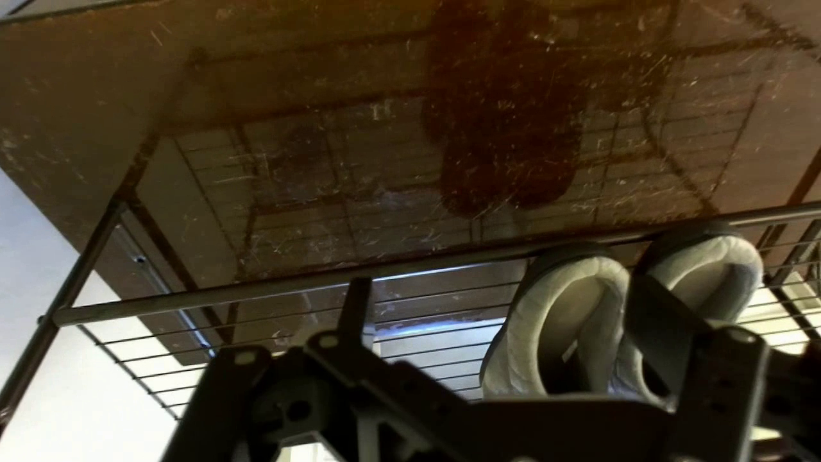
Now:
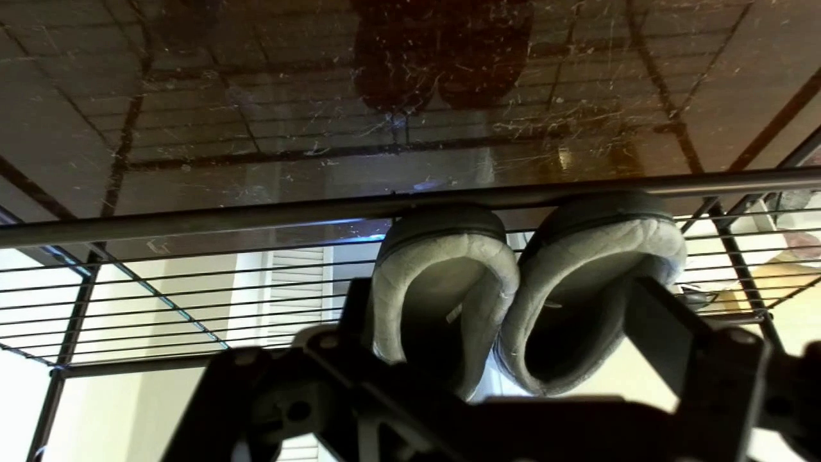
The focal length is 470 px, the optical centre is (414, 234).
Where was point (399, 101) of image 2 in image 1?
[499, 191]
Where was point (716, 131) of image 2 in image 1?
[751, 201]
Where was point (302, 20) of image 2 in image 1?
[439, 136]
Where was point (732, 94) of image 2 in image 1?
[758, 169]
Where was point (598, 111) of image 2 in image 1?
[653, 189]
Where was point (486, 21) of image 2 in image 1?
[568, 126]
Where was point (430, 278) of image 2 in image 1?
[563, 304]
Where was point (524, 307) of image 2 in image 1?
hidden
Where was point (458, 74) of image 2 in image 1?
[545, 167]
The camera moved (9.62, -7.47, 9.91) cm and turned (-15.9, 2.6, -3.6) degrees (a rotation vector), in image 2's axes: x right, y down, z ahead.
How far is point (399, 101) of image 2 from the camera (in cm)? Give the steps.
Same point in image 1: (499, 191)
Lens distortion: small
Without the rotation = (499, 191) rotated by (15.9, -2.6, 3.6) degrees = (489, 59)
Shift in x = 489 - 399 = 90 px
Pixels from centre = 489 - 414 = 75 px
Depth = (focal length * move right - pixels from centre * move ahead) / shift = (470 * 9.62 - 75 * 9.91) / 90 = (4521.4 - 743.25) / 90 = 3778.15 / 90 = 42.0 cm
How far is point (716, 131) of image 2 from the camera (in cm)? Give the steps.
Same point in image 1: (751, 201)
Lens distortion: small
Without the rotation = (751, 201) rotated by (15.9, -2.6, 3.6) degrees = (742, 89)
Shift in y = 89 - 131 = -42 px
Pixels from centre = 89 - 234 = -145 px
Depth = (focal length * move down - pixels from centre * move ahead) / shift = (470 * (-7.47) - (-145) * 9.91) / (-42) = (-3510.9 - (-1436.95)) / (-42) = -2073.95 / (-42) = 49.4 cm
